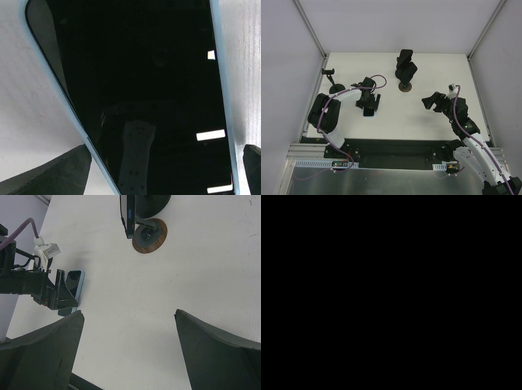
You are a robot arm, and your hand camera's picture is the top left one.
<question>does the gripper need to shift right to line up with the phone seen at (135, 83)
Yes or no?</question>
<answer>no</answer>
